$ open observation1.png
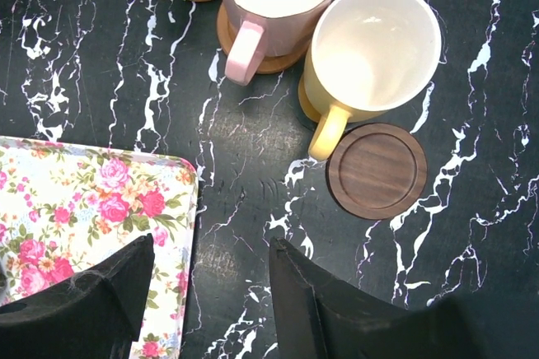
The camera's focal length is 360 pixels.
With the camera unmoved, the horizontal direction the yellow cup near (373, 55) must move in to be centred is left.
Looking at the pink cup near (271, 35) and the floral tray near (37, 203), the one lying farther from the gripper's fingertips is the floral tray.
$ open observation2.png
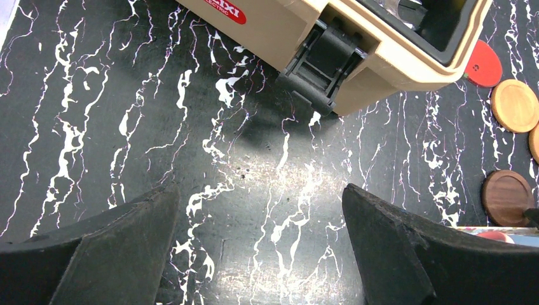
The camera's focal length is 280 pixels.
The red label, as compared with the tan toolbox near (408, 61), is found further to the left in the image.
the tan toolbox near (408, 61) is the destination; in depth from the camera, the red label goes closer
